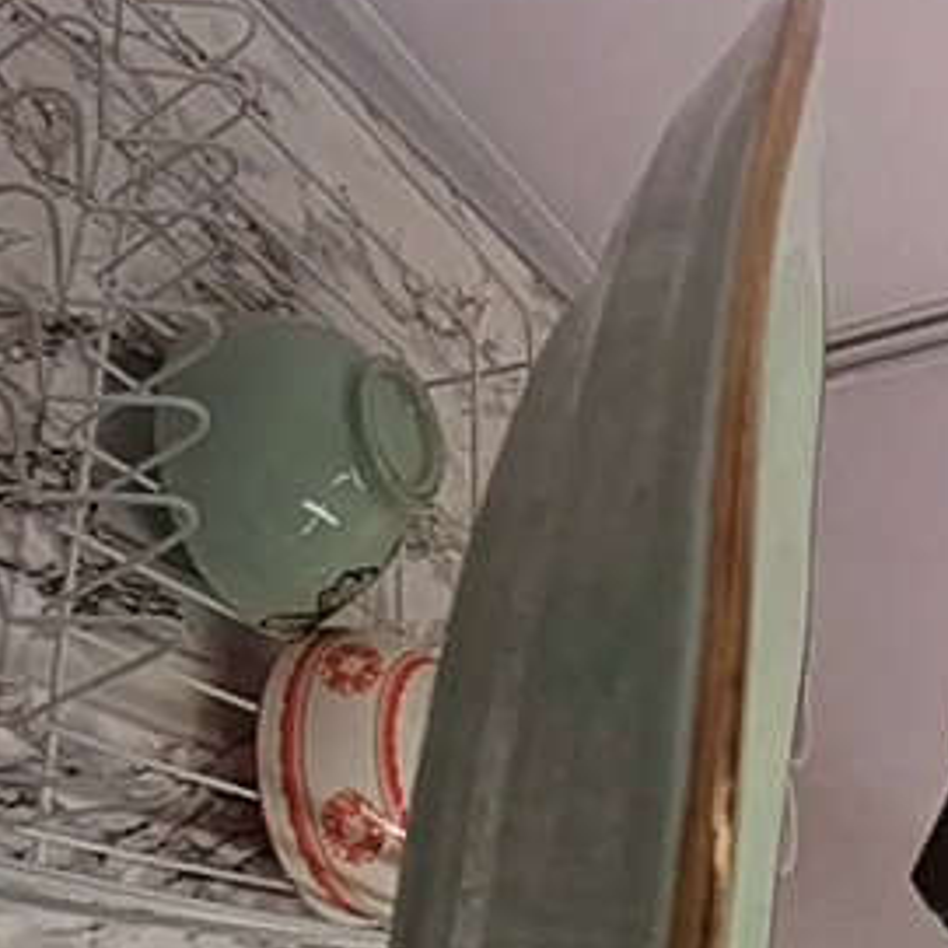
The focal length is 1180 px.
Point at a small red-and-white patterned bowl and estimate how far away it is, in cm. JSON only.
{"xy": [337, 781], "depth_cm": 37.3}
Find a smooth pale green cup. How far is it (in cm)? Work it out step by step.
Pixel: (264, 470)
Opposite edges: (183, 355), (391, 562)
Size in pixels = sqrt((391 - 183)**2 + (562 - 355)**2) = 293 px
Actual size ~ 10.1 cm
Distance = focal length * actual size / size in pixels = 1180 * 10.1 / 293 = 40.7 cm
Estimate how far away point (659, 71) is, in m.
0.655
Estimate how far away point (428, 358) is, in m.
0.628
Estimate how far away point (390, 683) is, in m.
0.396
